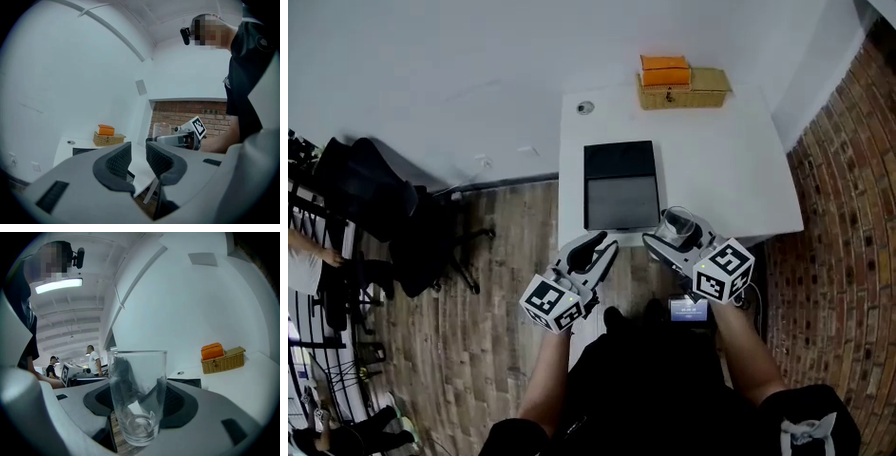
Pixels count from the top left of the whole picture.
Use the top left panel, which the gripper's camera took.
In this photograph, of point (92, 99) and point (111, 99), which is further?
point (111, 99)

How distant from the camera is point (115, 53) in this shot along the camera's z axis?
637 millimetres

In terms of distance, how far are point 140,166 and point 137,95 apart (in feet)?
2.81

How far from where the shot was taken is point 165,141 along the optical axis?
0.14 metres

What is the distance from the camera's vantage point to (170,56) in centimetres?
89.6

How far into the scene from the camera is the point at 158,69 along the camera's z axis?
3.210ft

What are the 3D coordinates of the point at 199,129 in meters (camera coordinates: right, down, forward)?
(0.187, 0.057, 0.162)

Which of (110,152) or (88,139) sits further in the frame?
(88,139)

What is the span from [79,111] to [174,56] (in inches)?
59.57

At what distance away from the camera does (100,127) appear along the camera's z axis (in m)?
0.51

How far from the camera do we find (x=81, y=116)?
1.553ft

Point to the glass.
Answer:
(161, 130)

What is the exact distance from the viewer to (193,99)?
62.7cm

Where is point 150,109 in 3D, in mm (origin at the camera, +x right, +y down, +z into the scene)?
(153, -31, 986)

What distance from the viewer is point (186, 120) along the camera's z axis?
2.282 ft

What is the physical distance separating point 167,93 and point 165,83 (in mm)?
167

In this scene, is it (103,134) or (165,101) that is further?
(165,101)

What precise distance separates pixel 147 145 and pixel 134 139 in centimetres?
80.9
